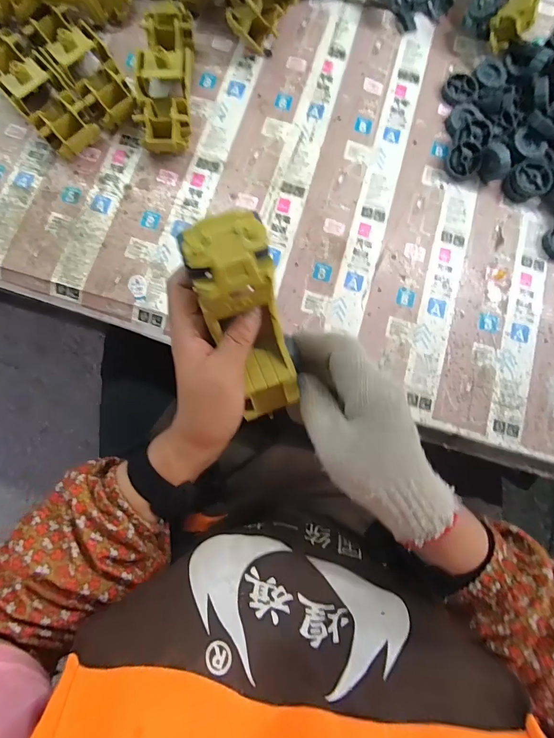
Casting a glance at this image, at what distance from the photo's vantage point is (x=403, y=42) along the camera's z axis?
44.2cm

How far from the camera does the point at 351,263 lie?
41.6 centimetres

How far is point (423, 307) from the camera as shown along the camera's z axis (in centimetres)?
42.2

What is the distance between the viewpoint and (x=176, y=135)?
14.64 inches

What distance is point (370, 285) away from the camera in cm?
41.7

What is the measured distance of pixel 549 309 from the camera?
1.418ft

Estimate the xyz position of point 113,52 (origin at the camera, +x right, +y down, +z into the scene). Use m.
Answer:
(-0.202, -0.391, 0.418)

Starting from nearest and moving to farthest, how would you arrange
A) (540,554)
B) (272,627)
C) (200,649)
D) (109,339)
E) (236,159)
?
(200,649)
(272,627)
(540,554)
(236,159)
(109,339)

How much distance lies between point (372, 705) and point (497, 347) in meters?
0.34

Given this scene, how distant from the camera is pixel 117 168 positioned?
1.324 ft

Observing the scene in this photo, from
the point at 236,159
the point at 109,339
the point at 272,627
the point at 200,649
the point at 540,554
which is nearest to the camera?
the point at 200,649

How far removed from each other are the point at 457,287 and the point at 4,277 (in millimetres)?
500

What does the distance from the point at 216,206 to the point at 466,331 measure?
1.012 feet

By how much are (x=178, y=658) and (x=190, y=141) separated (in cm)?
46.2

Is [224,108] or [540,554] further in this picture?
[224,108]

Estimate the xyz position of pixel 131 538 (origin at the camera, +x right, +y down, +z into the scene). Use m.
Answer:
(-0.109, 0.122, 0.290)

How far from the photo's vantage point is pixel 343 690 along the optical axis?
24.4 centimetres

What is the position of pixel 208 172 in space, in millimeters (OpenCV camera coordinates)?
(-79, -226, 409)

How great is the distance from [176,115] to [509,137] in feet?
1.26

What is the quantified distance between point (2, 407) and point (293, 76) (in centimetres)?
114.0

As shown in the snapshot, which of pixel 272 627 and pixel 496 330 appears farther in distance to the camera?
pixel 496 330

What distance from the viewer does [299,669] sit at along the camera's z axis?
0.843 feet

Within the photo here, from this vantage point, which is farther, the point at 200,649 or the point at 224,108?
the point at 224,108
